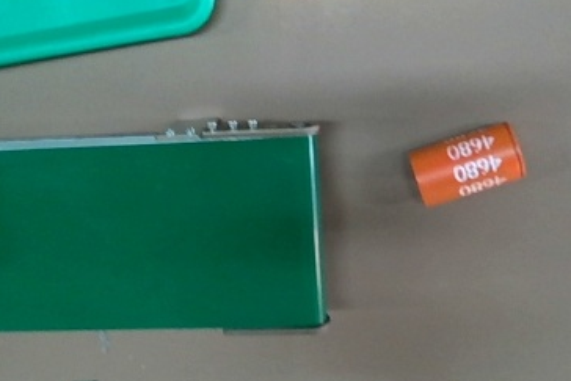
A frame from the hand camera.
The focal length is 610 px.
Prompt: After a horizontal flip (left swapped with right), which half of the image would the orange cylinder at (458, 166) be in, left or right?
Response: left

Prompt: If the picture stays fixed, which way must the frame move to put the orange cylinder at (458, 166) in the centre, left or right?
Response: right

